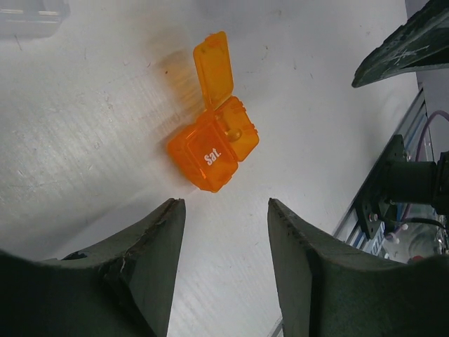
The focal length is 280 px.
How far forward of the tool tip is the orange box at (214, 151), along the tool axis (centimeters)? 3.5 centimeters
